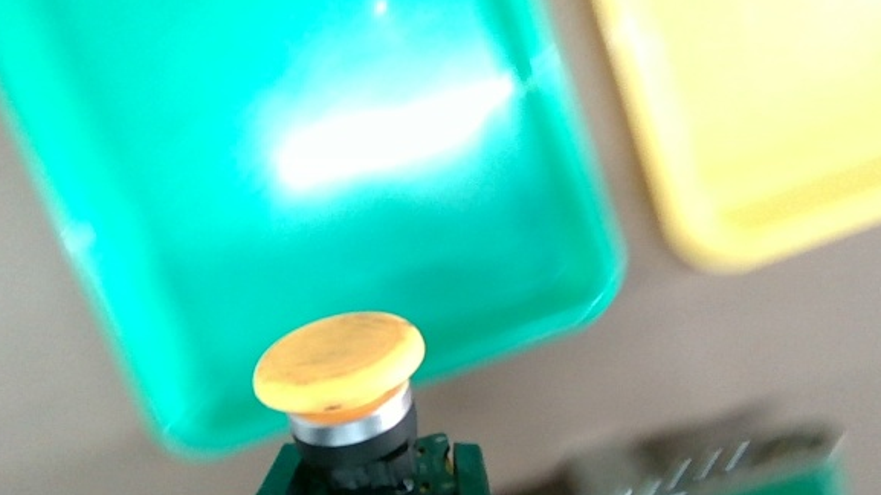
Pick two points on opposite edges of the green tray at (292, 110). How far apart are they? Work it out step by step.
Real span ≈ 25.9 cm
Opposite edges: (40, 188), (544, 12)
Apparent span = √((544 − 40)² + (188 − 12)²) = 534 px
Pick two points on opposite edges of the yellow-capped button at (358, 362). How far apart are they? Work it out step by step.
Real span ≈ 4.1 cm
Opposite edges: (255, 391), (423, 345)
Apparent span = √((423 − 255)² + (391 − 345)²) = 174 px
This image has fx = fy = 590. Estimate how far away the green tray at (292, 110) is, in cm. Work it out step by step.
Distance from the camera = focal length × real span ÷ apparent span = 590 × 25.9 ÷ 534 = 28.6 cm
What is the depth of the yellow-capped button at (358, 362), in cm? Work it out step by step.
Distance from the camera = focal length × real span ÷ apparent span = 590 × 4.1 ÷ 174 = 13.9 cm
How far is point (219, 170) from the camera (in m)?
0.304
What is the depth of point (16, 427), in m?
0.325
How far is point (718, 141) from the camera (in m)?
0.305
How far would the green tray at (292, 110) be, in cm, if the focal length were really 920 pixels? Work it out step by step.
Distance from the camera = focal length × real span ÷ apparent span = 920 × 25.9 ÷ 534 = 44.6 cm
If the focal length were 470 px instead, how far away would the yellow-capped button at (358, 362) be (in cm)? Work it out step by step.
Distance from the camera = focal length × real span ÷ apparent span = 470 × 4.1 ÷ 174 = 11.1 cm
